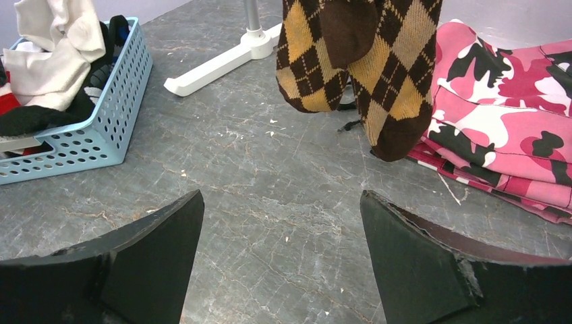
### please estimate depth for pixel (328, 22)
About 7.6 in

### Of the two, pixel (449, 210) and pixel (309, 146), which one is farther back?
Pixel (309, 146)

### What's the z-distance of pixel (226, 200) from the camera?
About 13.5 in

